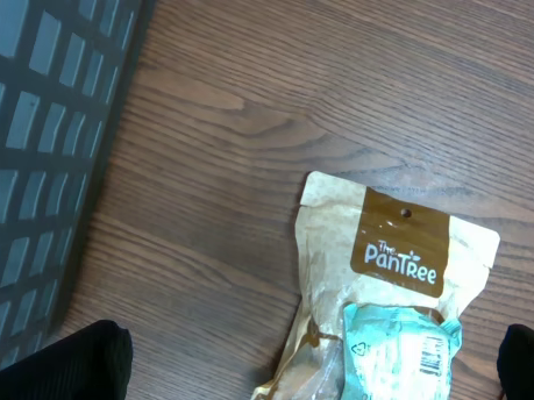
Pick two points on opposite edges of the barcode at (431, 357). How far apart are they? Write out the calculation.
Actual span: about 2.3 cm
Endpoints: (430, 374), (434, 336)
Span in the image = sqrt((434 - 430)^2 + (374 - 336)^2) = 38 px
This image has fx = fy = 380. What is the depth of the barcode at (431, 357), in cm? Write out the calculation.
Distance = focal length * actual span / span in the image = 380 * 2.3 / 38 = 23.0 cm
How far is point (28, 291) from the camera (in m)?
0.216
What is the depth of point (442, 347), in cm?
23.8
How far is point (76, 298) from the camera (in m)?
0.294
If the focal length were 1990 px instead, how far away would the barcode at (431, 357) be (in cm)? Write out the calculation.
Distance = focal length * actual span / span in the image = 1990 * 2.3 / 38 = 120.4 cm
